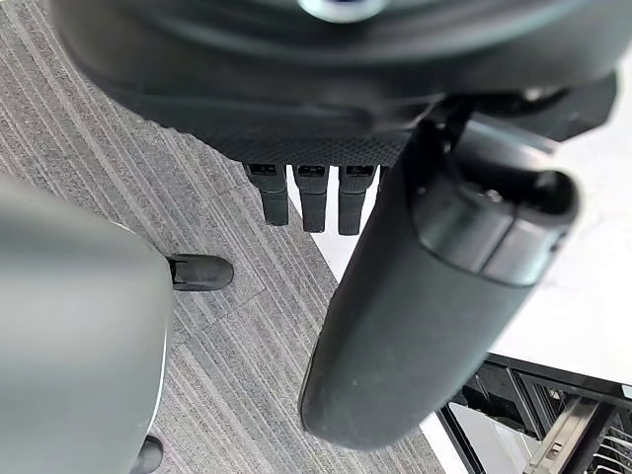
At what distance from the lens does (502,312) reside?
0.045 metres

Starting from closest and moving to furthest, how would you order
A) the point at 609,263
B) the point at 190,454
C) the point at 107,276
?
the point at 107,276 → the point at 609,263 → the point at 190,454

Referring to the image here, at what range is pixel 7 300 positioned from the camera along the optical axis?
10.9cm

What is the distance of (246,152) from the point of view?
0.291 ft

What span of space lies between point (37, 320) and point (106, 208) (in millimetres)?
494

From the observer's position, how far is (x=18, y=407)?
99mm

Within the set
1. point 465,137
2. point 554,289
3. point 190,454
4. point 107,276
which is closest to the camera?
point 465,137

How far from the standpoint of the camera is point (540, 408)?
1.244 feet

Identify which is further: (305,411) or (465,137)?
(305,411)

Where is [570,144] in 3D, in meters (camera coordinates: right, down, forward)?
(0.173, -0.077, 0.212)

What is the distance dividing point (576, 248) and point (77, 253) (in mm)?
342

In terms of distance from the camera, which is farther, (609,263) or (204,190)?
(204,190)

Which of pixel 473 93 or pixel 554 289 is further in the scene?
pixel 554 289

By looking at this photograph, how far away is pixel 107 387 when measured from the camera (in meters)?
0.130

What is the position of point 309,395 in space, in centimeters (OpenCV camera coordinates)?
(-0.5, 3.2, 6.6)

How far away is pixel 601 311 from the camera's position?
0.256 meters

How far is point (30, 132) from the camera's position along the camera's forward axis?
1.558ft

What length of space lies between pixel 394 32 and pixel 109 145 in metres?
0.646

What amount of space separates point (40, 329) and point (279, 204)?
109 millimetres

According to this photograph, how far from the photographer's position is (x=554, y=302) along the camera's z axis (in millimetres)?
287

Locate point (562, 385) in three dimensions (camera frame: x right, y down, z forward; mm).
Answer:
(265, 154, 336)

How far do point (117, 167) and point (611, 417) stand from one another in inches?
30.45

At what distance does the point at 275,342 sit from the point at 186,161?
0.401 m
